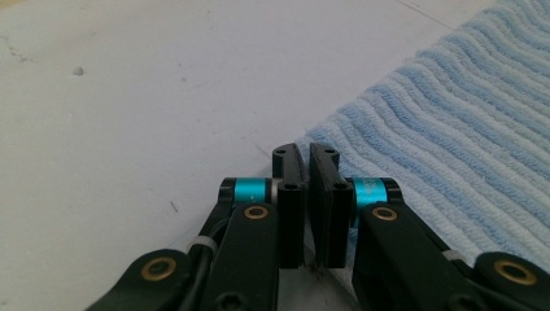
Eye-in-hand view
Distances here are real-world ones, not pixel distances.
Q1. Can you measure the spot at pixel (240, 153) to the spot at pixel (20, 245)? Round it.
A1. roughly 9 centimetres

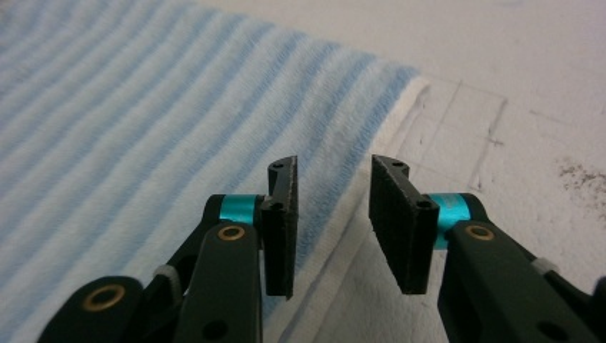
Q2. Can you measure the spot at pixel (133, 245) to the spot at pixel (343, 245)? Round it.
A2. roughly 8 centimetres

